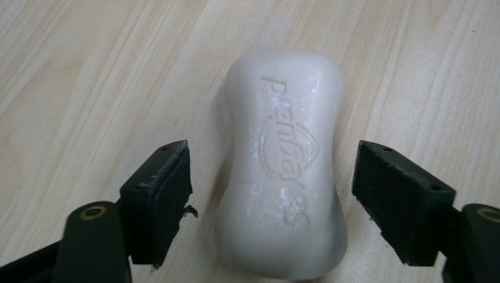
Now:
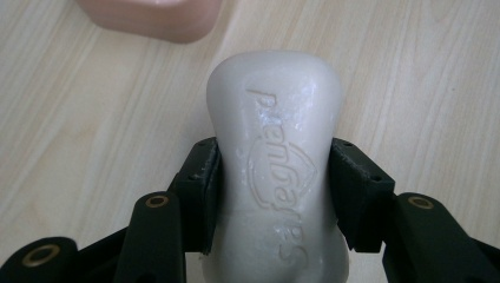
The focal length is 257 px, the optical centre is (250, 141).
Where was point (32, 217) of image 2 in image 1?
[6, 151]
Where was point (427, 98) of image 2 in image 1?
[441, 40]
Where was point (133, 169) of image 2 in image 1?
[117, 105]
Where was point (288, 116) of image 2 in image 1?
moved
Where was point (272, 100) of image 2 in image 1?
moved
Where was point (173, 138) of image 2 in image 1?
[162, 74]
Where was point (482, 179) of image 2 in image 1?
out of view
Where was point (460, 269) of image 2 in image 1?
on the gripper
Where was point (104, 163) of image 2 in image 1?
[87, 98]
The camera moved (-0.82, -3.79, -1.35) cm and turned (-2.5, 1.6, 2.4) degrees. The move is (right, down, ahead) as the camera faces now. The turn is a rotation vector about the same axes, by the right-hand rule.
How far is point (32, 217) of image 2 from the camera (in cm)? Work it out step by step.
Same point in image 1: (6, 151)
Lens distortion: small
With the camera's turn undone = (6, 151) rotated by (2.5, -1.6, -2.4) degrees = (-7, 151)
Parallax in y = 151 - 217 = -66 px
Pixels from centre = 151 - 141 = 10 px
Depth = (focal length × move down - pixels from centre × move ahead) / parallax = (257 × (-3.79) - 10 × (-1.35)) / (-66) = (-974.03 - (-13.5)) / (-66) = -960.53 / (-66) = 14.6 cm
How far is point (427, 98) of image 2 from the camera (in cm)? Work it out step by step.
Same point in image 1: (441, 40)
Lens distortion: small
With the camera's turn undone = (441, 40) rotated by (2.5, -1.6, -2.4) degrees = (429, 21)
Parallax in y = 21 - 98 = -77 px
Pixels from centre = 21 - 141 = -120 px
Depth = (focal length × move down - pixels from centre × move ahead) / parallax = (257 × (-3.79) - (-120) × (-1.35)) / (-77) = (-974.03 - 162) / (-77) = -1136.03 / (-77) = 14.8 cm
